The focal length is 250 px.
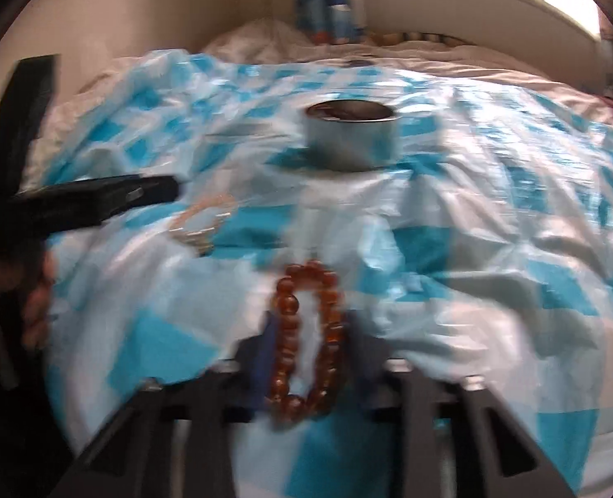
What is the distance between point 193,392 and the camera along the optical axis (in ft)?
0.213

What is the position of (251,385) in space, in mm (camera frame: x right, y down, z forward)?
(-19, 46, 76)

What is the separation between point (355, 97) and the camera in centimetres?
35.7

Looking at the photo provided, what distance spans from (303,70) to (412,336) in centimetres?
68.3

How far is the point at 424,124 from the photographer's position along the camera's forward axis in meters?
0.261

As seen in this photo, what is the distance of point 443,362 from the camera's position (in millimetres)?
87

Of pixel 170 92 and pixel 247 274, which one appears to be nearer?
pixel 247 274

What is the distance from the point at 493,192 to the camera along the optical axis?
6.52 inches

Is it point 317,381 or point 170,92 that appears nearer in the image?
point 317,381

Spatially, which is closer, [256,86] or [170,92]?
[170,92]

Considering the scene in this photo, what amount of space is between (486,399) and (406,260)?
9.4cm

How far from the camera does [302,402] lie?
9.2 centimetres

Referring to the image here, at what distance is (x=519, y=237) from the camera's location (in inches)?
5.45

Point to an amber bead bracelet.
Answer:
[287, 310]

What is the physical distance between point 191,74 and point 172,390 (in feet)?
1.968

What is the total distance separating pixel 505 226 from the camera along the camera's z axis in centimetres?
14.6

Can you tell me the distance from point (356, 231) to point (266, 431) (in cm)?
12.6

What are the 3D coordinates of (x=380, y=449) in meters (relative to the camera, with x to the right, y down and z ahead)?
(0.028, 0.077, 0.072)
